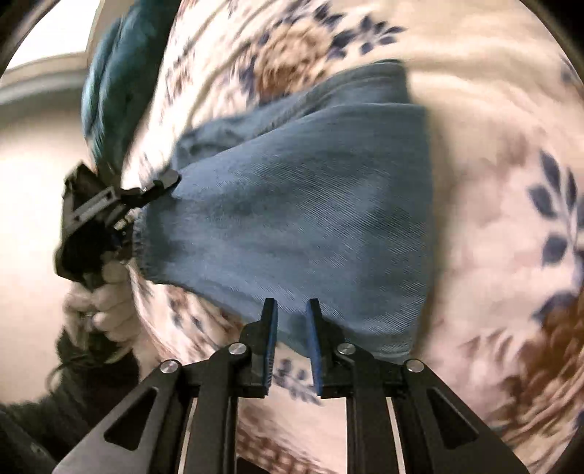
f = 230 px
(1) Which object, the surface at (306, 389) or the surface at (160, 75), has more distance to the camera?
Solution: It's the surface at (160, 75).
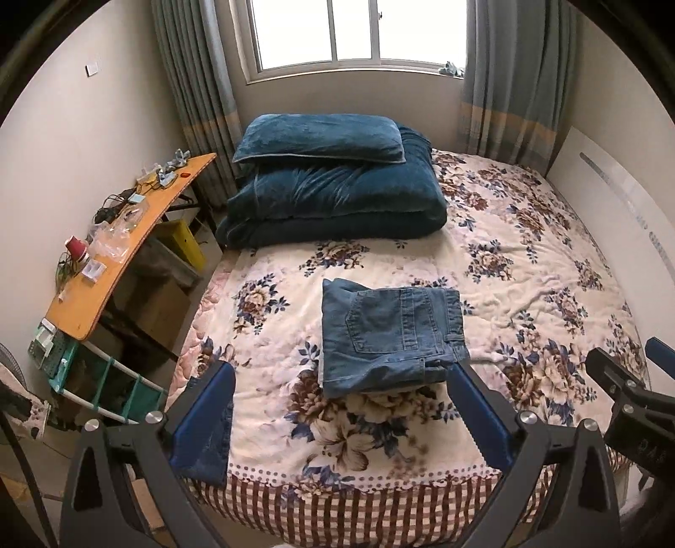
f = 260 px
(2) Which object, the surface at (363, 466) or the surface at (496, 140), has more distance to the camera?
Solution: It's the surface at (496, 140).
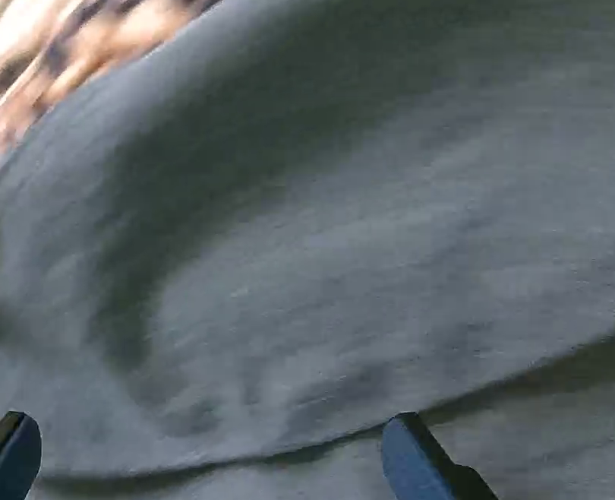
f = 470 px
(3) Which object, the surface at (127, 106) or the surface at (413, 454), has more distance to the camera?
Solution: It's the surface at (127, 106).
